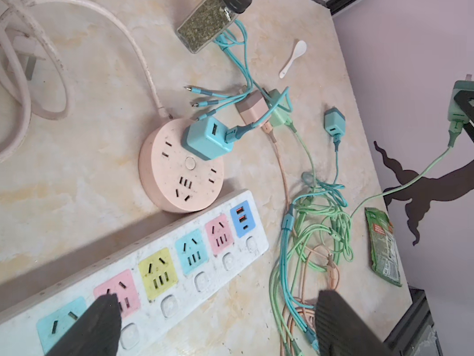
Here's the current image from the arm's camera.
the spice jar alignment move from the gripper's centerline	Right 1.8 cm, up 6.8 cm
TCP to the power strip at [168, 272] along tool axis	14.3 cm
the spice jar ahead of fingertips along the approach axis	31.9 cm
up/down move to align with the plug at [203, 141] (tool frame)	Down 5.3 cm
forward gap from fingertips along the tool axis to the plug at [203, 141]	21.8 cm
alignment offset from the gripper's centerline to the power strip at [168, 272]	Left 4.4 cm, down 14.9 cm
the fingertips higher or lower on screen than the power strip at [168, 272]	Lower
